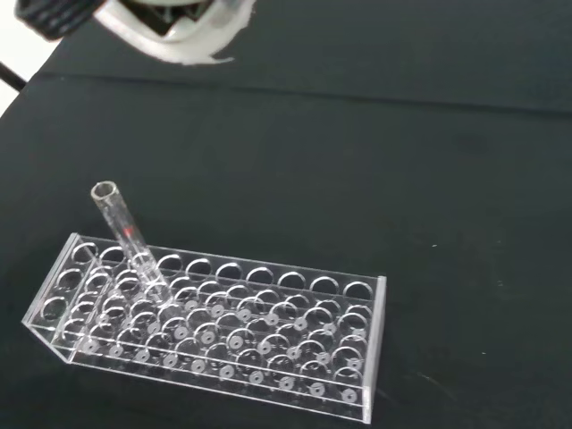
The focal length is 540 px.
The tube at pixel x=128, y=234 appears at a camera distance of 38.6 centimetres.
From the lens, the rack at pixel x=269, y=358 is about 42.7 centimetres away.
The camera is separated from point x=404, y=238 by 48.4 centimetres.
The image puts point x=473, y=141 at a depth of 54.6 centimetres.
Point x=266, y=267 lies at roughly 47.3 centimetres from the camera.
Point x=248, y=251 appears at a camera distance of 49.4 centimetres.
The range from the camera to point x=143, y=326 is 45.6 centimetres.
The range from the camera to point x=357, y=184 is 52.8 centimetres.
